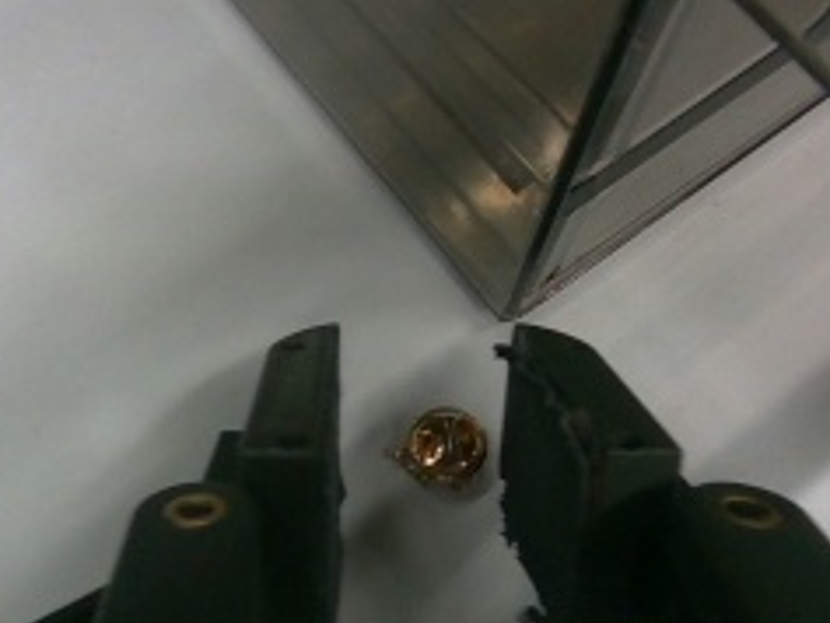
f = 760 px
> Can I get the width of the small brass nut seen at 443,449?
1.2 cm or so.
